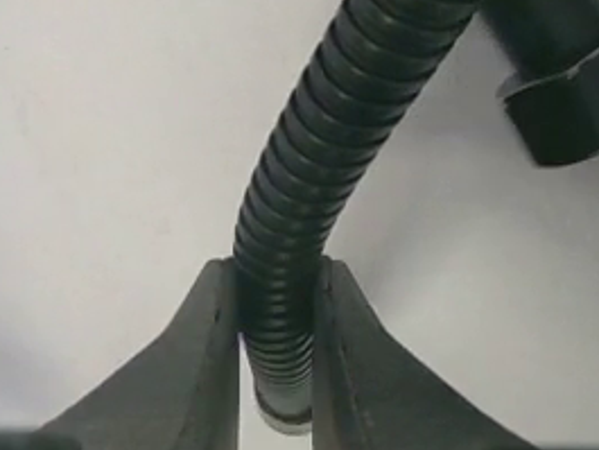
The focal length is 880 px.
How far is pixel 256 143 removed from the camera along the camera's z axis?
211 mm

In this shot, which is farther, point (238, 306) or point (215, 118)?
point (215, 118)

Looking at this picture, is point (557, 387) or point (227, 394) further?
point (557, 387)

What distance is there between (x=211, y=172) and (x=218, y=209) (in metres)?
0.012

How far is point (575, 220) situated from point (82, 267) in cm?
23.0

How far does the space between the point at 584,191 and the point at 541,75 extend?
3.2 centimetres

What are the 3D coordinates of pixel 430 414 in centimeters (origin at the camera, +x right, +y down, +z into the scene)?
(1.2, 1.8, 8.4)

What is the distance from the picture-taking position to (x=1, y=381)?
0.545 metres

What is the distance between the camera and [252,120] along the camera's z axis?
0.681 ft

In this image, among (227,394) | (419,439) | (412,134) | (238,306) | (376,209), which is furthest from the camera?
(376,209)

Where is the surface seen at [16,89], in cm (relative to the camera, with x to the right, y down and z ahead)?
(-9.6, -4.6, 29.6)

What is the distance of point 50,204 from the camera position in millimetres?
329

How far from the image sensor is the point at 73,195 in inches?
12.13

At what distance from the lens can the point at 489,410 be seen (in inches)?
7.94

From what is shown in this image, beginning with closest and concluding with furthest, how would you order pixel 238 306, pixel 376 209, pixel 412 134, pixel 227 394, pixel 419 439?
pixel 419 439 < pixel 227 394 < pixel 238 306 < pixel 412 134 < pixel 376 209

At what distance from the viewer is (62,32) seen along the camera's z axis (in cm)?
25.2

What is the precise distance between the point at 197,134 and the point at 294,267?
0.359 feet

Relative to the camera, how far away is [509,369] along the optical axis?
0.622ft

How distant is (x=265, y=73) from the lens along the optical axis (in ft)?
0.637

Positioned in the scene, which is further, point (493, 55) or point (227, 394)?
point (493, 55)

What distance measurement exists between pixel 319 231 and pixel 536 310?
68 millimetres

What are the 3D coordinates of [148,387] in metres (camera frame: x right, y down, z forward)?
(-0.016, 0.017, 0.091)

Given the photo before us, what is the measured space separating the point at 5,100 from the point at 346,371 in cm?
24.7
